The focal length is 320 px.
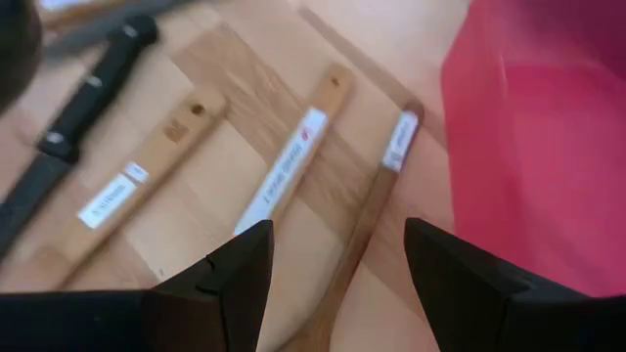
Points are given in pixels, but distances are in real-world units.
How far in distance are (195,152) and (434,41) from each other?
0.191 meters

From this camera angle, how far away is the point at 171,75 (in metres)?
0.211

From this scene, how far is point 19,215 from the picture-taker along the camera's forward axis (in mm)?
170

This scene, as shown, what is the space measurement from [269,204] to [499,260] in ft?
0.428

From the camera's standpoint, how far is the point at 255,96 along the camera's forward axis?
8.35 inches

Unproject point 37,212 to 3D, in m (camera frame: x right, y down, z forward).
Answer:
(-0.157, 0.019, 0.177)

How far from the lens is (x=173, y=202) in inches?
7.40

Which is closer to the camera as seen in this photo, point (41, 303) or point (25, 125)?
point (41, 303)

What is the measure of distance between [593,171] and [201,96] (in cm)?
26.7

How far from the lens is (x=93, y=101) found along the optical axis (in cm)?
19.0

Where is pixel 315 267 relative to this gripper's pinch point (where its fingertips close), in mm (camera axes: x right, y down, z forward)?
(-10, 33, 76)

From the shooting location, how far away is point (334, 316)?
0.175m

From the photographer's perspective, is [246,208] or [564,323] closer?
[564,323]

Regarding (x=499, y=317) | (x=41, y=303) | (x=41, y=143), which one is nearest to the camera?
(x=41, y=303)

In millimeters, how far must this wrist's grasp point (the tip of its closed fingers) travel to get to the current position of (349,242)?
80

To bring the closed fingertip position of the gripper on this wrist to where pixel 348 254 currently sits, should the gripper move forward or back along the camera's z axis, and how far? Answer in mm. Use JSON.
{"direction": "forward", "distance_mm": 73}

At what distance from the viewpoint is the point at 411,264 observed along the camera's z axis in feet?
0.333

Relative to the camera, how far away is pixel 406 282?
18.8cm

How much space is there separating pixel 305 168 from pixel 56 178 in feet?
0.467

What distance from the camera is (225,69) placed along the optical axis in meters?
0.216

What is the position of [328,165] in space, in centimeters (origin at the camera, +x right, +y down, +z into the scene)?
(0.8, -0.9, 20.3)

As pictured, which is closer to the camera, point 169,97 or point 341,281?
point 341,281

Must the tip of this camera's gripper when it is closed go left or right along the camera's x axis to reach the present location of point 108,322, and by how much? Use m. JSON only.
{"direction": "left", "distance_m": 0.033}

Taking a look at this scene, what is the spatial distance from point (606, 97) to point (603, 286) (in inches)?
5.41

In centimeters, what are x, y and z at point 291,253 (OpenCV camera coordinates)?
(-1.4, 4.4, 18.6)

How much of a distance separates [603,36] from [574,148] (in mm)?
80

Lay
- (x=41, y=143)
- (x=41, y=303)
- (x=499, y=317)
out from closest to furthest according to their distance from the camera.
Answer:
(x=41, y=303) → (x=499, y=317) → (x=41, y=143)
